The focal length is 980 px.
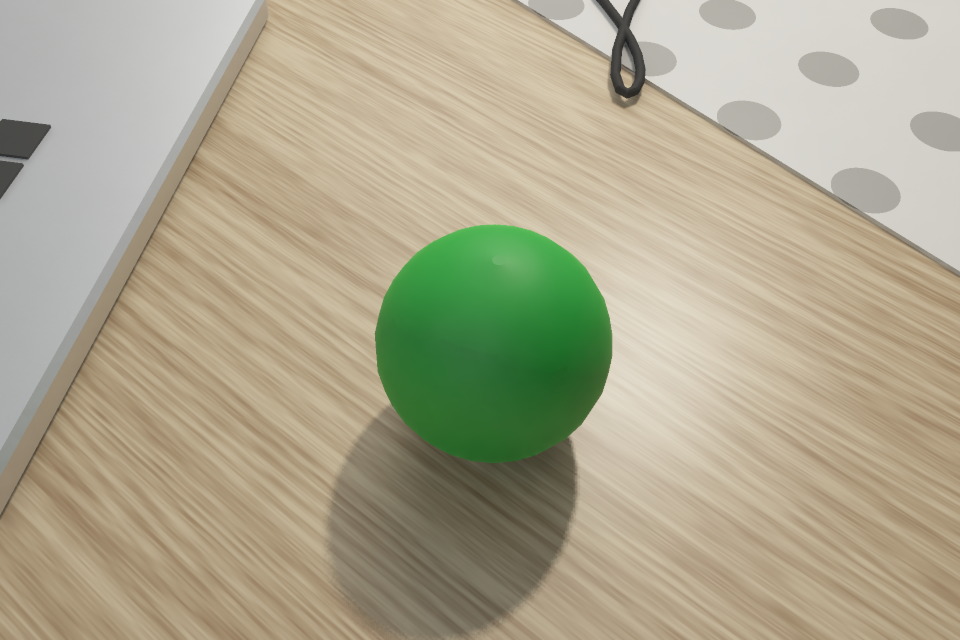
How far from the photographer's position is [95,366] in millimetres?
264

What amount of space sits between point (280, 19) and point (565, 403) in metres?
0.228

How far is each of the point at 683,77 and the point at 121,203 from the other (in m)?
0.198

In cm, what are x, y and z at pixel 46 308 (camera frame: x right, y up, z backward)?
(-11.5, 0.3, -26.1)

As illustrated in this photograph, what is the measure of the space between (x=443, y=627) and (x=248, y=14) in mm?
238

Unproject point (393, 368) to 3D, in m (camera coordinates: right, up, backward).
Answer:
(-0.019, -0.011, -0.220)

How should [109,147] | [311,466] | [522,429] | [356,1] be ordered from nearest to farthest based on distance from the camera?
[522,429]
[311,466]
[109,147]
[356,1]

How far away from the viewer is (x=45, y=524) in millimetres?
233

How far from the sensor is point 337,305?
281 millimetres

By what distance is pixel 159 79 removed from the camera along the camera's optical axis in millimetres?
328

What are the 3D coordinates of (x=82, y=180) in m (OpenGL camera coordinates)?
(-0.119, 0.042, -0.295)

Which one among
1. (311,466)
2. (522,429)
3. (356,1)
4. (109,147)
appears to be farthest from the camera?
(356,1)

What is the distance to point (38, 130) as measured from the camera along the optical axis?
1.009ft

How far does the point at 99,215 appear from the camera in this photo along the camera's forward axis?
0.285 m

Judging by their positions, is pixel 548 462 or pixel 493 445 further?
pixel 548 462

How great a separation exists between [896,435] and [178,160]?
22.4 centimetres

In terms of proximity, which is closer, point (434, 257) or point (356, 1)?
point (434, 257)

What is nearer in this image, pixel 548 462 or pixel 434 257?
pixel 434 257

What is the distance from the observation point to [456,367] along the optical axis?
8.26 inches

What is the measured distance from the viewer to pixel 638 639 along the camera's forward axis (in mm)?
219

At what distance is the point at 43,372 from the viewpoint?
0.811 ft

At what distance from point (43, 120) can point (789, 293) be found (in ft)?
0.779
